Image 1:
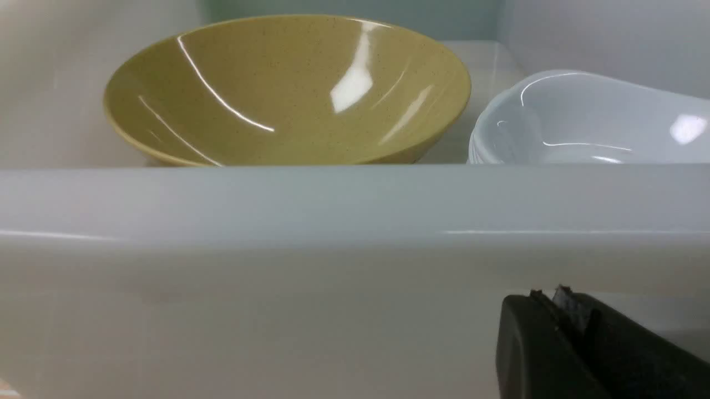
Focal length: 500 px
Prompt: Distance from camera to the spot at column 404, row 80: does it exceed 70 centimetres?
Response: No

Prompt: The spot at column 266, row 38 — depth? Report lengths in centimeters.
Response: 40

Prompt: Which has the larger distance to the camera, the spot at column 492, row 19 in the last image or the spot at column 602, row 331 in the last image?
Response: spot at column 492, row 19 in the last image

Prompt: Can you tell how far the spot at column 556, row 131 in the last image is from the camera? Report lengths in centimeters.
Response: 26

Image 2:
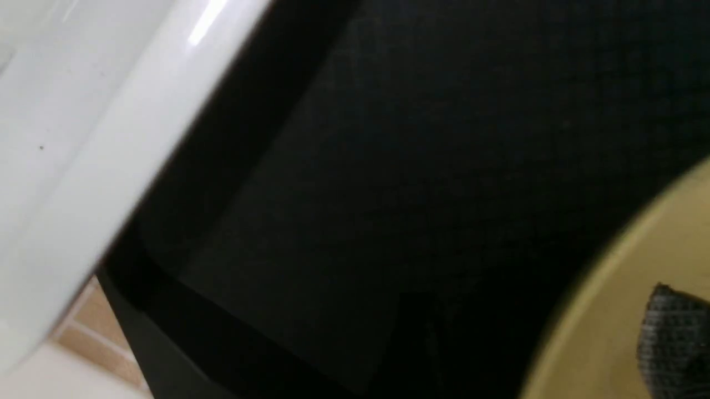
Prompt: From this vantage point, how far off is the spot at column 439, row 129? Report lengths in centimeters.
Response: 19

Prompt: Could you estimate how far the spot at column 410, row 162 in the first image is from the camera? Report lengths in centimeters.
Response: 27

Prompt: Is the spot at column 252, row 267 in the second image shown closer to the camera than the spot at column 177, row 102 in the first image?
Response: Yes

